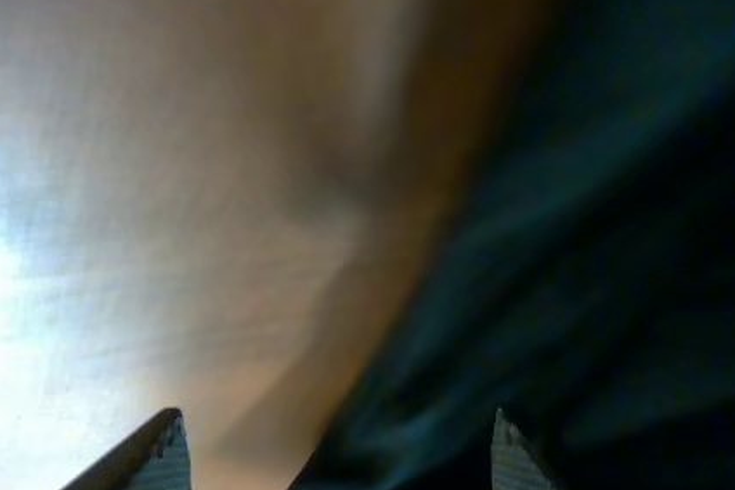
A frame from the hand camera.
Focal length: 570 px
The lateral shift required before the jaws line up with the black fabric at (x=661, y=286) is 3 in right.
